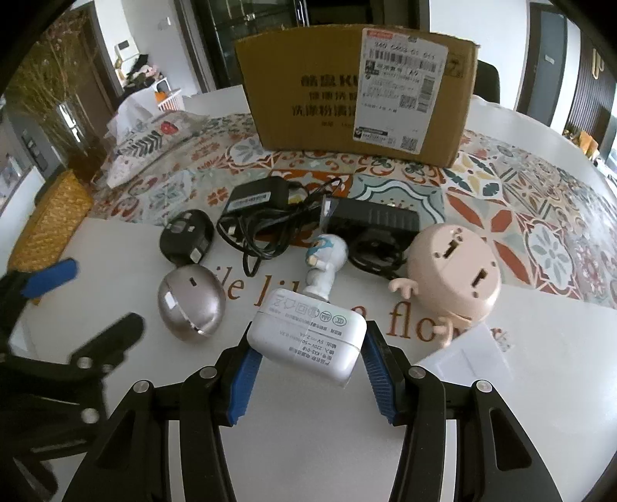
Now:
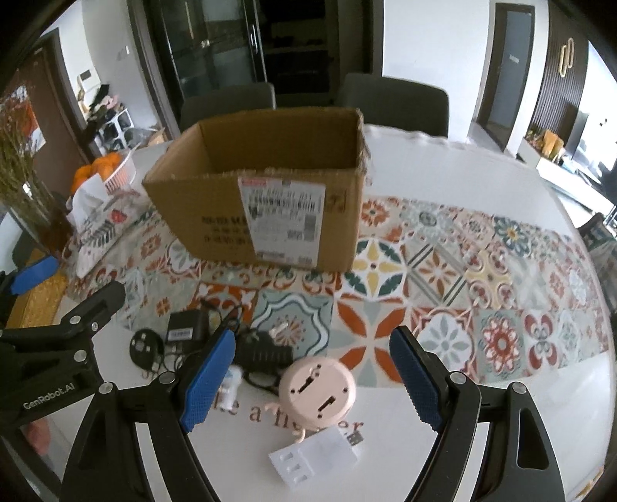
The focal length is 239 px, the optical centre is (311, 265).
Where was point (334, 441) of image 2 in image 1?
[483, 347]
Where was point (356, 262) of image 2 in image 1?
[455, 165]
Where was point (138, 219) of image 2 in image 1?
[189, 136]
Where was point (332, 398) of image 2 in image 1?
[484, 271]
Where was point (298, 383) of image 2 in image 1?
[440, 247]
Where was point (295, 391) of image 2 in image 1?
[440, 255]
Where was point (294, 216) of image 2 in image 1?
[413, 77]
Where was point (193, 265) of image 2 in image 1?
[263, 158]
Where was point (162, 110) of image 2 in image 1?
[204, 79]
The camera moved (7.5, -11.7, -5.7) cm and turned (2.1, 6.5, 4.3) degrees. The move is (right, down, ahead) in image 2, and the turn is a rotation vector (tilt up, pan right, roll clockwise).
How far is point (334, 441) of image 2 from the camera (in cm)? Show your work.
Same point in image 1: (483, 347)
Lens distortion: too large to triangulate
Depth by eye: about 17.8 cm
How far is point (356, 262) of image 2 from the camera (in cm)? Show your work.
Same point in image 1: (455, 165)
Lens distortion: too large to triangulate
Depth by eye: about 30.6 cm
